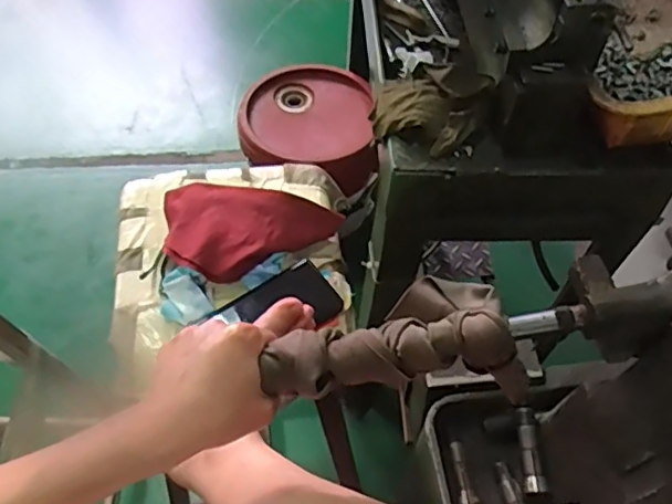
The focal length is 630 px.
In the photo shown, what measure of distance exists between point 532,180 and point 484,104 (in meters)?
0.11

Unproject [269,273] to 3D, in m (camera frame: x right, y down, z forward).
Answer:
(-0.073, 0.024, 0.695)

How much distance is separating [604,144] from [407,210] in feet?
0.88

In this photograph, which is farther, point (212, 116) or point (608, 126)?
point (212, 116)

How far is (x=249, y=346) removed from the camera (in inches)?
15.46

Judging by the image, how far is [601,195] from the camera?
0.83m

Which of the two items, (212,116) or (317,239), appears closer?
(317,239)

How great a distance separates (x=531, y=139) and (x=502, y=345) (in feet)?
1.65

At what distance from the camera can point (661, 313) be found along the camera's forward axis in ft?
1.38

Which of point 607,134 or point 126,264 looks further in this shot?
point 607,134

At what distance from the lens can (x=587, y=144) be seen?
82.2cm

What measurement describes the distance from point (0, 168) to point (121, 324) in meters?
1.25

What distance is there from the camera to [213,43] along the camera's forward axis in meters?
2.00

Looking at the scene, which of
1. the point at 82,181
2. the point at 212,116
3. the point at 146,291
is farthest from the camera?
the point at 212,116

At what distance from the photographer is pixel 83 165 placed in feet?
5.72

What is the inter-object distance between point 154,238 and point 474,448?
1.370 feet

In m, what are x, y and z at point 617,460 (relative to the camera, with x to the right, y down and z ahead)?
(0.210, 0.155, 0.473)

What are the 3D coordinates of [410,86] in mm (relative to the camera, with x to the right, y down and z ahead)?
(97, -215, 824)

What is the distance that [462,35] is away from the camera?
980 millimetres

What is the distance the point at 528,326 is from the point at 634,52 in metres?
0.66

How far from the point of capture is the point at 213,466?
0.53 meters

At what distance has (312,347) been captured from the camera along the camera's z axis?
402mm

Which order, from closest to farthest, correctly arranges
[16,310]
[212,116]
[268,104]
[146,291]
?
[146,291]
[268,104]
[16,310]
[212,116]
